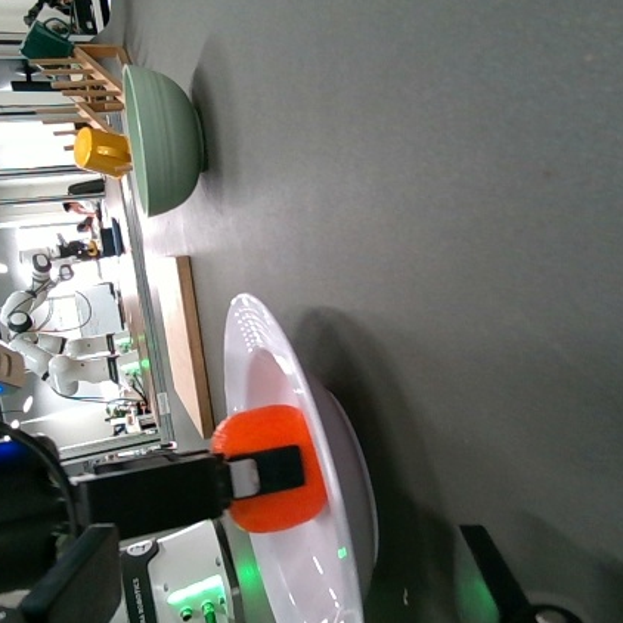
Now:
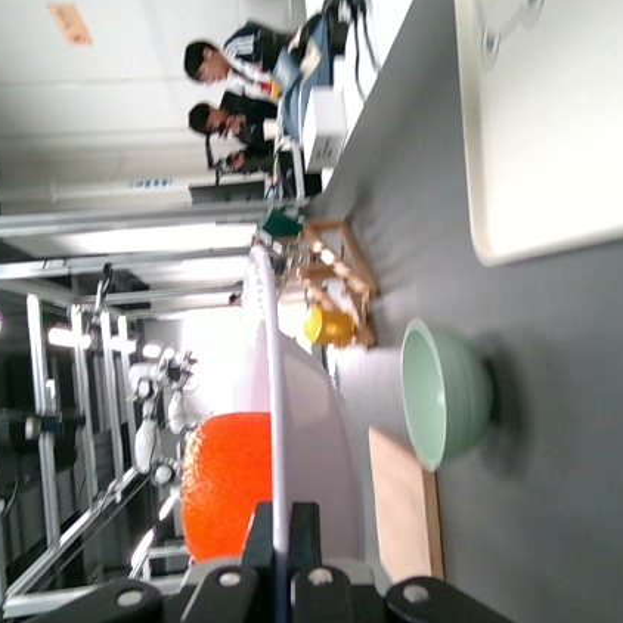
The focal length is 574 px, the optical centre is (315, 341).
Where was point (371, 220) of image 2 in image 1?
[134, 28]
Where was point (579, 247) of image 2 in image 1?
out of view
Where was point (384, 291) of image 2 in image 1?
hidden
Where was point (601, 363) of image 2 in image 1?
[240, 36]
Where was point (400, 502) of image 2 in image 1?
[175, 314]
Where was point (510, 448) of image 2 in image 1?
[215, 186]
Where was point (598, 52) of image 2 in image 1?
out of view
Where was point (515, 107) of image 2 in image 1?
out of view
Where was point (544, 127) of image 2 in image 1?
out of view
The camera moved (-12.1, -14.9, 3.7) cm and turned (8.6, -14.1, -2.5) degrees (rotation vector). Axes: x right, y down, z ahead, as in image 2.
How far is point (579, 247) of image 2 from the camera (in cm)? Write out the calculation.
In image 1: out of view, so can't triangulate
Estimated depth ≈ 35.4 cm
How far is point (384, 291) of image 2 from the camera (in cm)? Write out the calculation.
In image 1: hidden, so can't triangulate
Estimated depth ≈ 86.7 cm
